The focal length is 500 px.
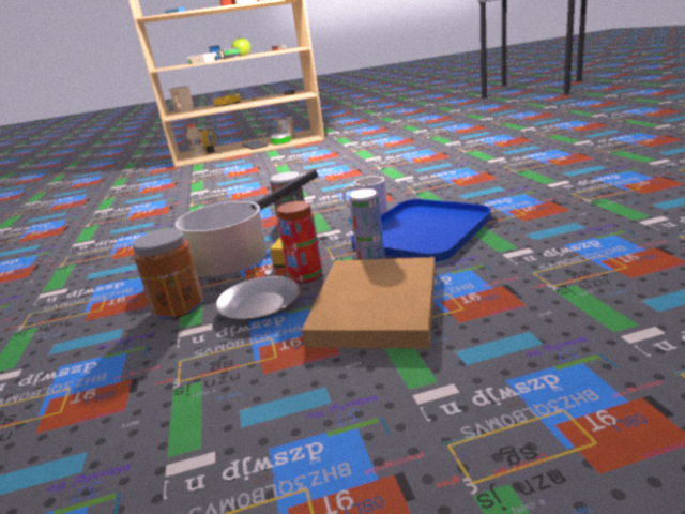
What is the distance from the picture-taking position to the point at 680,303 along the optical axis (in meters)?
0.695

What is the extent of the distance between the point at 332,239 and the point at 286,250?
212 millimetres

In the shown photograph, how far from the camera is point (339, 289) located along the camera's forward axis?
0.798 m

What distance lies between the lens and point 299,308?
2.688ft

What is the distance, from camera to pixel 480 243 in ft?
3.139

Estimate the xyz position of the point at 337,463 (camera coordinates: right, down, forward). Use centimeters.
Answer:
(-0.5, 21.3, 51.8)

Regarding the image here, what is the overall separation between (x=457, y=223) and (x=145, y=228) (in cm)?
79.8

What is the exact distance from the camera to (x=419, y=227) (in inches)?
41.79

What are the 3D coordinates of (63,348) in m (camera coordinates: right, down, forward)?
(-0.446, 0.146, 0.802)

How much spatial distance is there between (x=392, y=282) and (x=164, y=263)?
36.5 centimetres

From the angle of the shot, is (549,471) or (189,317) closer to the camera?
(549,471)

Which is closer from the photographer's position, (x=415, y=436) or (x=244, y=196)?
(x=415, y=436)

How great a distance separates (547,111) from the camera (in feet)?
6.532

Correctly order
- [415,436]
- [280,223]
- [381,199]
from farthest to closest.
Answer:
1. [381,199]
2. [280,223]
3. [415,436]

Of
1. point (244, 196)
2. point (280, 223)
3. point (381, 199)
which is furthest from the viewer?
point (244, 196)

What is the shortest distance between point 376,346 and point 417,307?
84mm

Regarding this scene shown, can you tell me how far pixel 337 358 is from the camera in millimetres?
683

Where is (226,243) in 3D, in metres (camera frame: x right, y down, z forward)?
(-0.222, -0.026, 0.956)

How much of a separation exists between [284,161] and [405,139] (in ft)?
1.499

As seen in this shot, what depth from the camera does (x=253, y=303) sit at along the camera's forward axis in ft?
2.782

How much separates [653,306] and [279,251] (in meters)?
0.615

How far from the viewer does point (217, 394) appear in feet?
2.117
